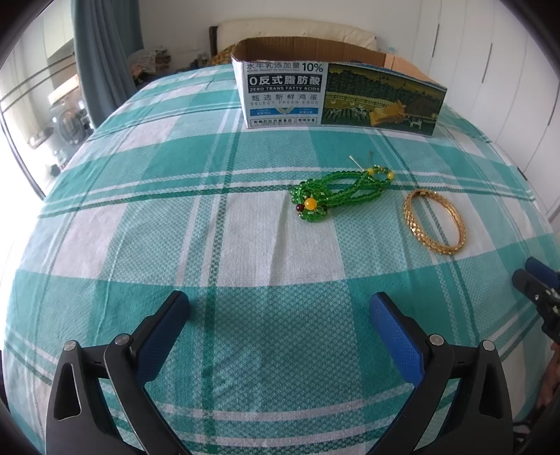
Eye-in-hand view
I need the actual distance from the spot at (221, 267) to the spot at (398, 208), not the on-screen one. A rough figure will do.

0.14 metres

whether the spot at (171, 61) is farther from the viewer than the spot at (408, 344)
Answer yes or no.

Yes

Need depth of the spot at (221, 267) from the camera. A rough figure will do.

0.13 metres

